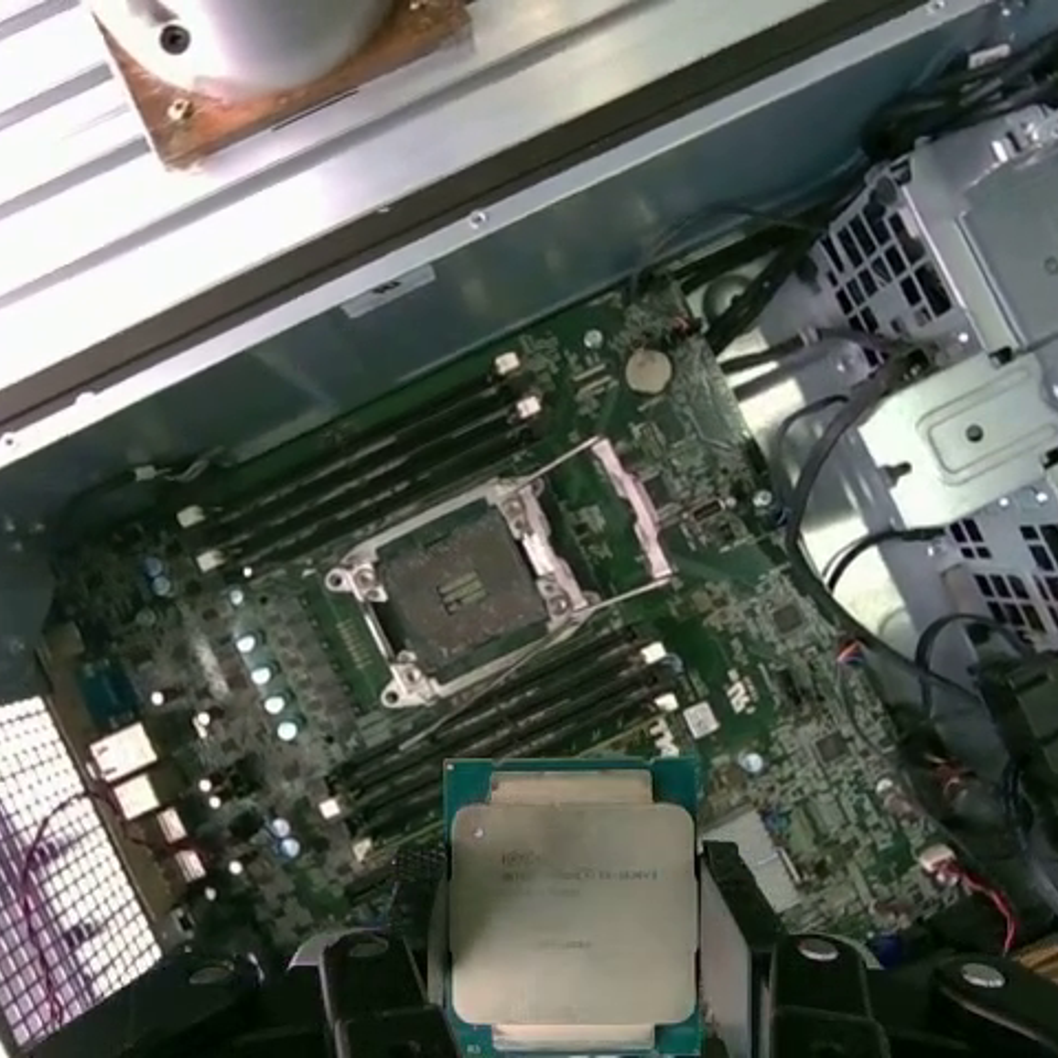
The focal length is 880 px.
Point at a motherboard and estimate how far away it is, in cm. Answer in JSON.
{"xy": [514, 560], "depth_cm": 37.6}
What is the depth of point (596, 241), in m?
0.31
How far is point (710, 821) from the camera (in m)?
0.38
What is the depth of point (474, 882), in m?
0.15
